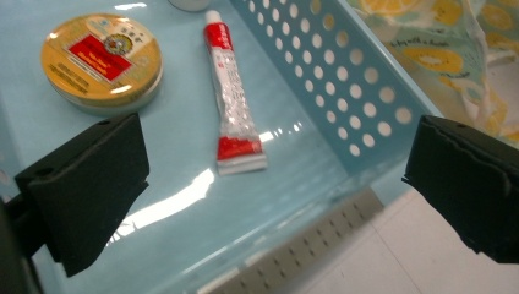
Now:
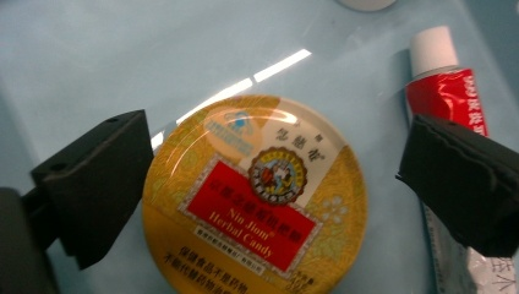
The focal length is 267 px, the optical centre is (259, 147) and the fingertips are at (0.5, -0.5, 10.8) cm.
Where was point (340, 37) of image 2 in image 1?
[175, 19]
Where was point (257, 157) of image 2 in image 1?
[109, 36]
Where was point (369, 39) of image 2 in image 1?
[190, 22]
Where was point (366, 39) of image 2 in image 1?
[188, 21]
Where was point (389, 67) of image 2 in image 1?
[200, 33]
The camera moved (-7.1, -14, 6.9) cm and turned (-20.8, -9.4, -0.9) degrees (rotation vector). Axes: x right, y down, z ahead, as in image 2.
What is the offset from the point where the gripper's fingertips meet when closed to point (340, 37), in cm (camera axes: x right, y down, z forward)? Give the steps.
In image 1: (175, 19)
Lens distortion: small
Corrected for the turn = (175, 19) rotated by (20.8, 9.4, 0.9) degrees = (207, -124)
Disparity in y = -124 - 37 = -161 px
Pixels from centre = -124 - 147 = -271 px
Depth = (focal length · move down - pixels from centre · move ahead) / disparity = (267 · (-14) - (-271) · 6.9) / (-161) = (-3738 - (-1869.9)) / (-161) = -1868.1 / (-161) = 11.6 cm
Right of the camera = (x - centre x) · depth / focal length = (340 - 259) · 11.6 / 267 = 3.5 cm
Down from the camera = (y - centre y) · depth / focal length = (37 - 147) · 11.6 / 267 = -4.8 cm
From the fingertips = (right, down, depth) - fingertips = (3.5, -4.8, 11.6) - (0.5, -0.5, 10.8) = (3.0, -4.3, 0.8) cm
Between the fingers? no
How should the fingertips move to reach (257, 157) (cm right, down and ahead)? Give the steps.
In image 1: (109, 36)
Lens distortion: small
Corrected for the turn = (109, 36) rotated by (20.8, 9.4, 0.9) degrees = (136, -90)
Disparity in y = -90 - 157 = -247 px
Pixels from centre = -90 - 147 = -237 px
Depth = (focal length · move down - pixels from centre · move ahead) / disparity = (267 · (-14) - (-237) · 6.9) / (-247) = (-3738 - (-1635.3)) / (-247) = -2102.7 / (-247) = 8.5 cm
Right of the camera = (x - centre x) · depth / focal length = (257 - 259) · 8.5 / 267 = -0.1 cm
Down from the camera = (y - centre y) · depth / focal length = (157 - 147) · 8.5 / 267 = 0.3 cm
From the fingertips = (right, down, depth) - fingertips = (-0.1, 0.3, 8.5) - (0.5, -0.5, 10.8) = (-0.6, 0.8, -2.3) cm
Between the fingers? yes
